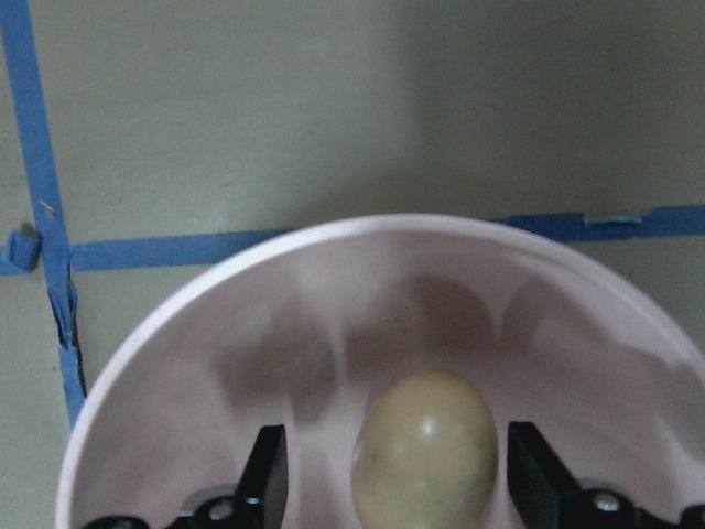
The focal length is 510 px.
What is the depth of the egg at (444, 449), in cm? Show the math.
Physical size ≈ 4.0 cm
Endpoints: (355, 449), (496, 449)
Size in pixels = 496 - 355 = 141 px
Distance from the camera = focal length × physical size / size in pixels = 510 × 4.0 / 141 = 14.5 cm
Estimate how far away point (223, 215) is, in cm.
16.6
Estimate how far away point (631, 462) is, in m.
0.14
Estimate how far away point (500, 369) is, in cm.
16.6
